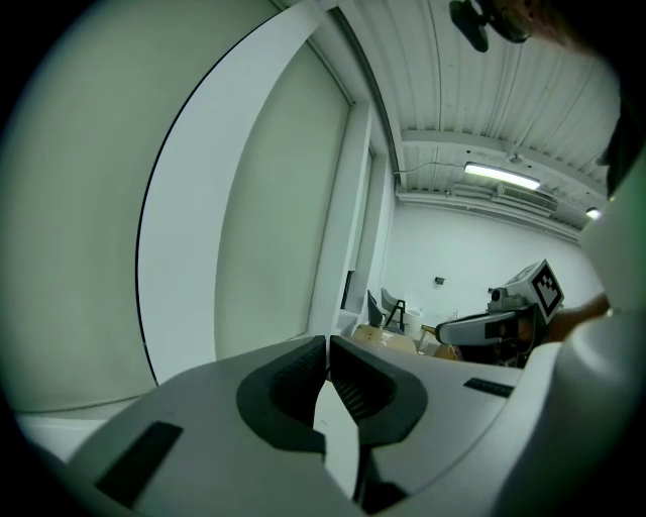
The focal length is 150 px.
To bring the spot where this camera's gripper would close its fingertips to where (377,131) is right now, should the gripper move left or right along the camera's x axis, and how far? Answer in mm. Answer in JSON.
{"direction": "right", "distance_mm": 617}

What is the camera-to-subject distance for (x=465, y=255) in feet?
7.904

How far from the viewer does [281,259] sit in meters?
0.855

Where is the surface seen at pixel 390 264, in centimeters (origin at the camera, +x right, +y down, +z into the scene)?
(140.7, 8.5, 311.2)

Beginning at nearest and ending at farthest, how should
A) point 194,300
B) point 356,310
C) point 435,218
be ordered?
point 194,300 < point 356,310 < point 435,218

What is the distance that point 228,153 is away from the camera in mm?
346

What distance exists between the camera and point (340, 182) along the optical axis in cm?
114.8

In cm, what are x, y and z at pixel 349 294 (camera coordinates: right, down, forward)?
(33.8, 45.7, 198.4)

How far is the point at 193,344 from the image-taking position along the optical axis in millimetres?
342

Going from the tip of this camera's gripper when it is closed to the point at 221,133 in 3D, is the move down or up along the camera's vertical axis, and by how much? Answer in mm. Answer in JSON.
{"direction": "up", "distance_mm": 409}

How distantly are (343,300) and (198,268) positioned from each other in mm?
1855

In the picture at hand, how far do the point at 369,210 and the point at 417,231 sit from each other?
167.5 cm

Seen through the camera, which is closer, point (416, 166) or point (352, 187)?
point (352, 187)

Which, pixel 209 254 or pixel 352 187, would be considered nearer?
pixel 209 254

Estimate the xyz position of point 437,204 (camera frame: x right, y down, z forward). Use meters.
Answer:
(2.371, -1.167, 2.666)

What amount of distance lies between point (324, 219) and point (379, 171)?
1371 millimetres

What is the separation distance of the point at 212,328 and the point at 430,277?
11.253 ft

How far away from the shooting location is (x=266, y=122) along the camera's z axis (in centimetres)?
56.4

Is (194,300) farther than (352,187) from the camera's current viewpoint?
No

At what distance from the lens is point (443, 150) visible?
1627mm

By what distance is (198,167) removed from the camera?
289 millimetres

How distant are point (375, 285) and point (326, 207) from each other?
170.5cm

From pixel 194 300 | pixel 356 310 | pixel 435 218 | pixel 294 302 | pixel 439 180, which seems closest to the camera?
pixel 194 300

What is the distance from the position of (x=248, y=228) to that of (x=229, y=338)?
0.542m

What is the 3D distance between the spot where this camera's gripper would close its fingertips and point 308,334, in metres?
1.231

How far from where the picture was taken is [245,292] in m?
0.685

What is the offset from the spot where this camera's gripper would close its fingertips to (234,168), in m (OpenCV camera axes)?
(-0.274, -0.327, 0.265)
